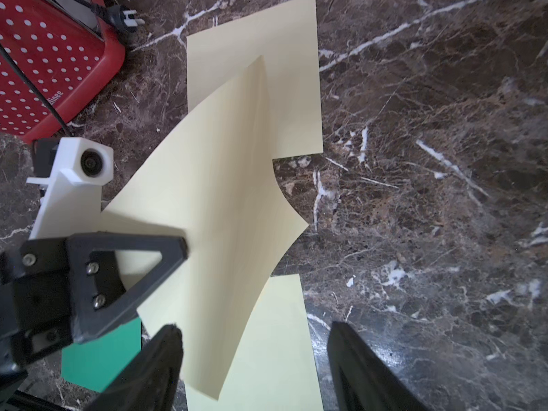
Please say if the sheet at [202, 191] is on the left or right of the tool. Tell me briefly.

Easy: left.

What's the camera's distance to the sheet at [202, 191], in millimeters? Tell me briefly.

160 millimeters from the camera.

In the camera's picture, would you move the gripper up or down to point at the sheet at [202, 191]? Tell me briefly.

The gripper should go up.

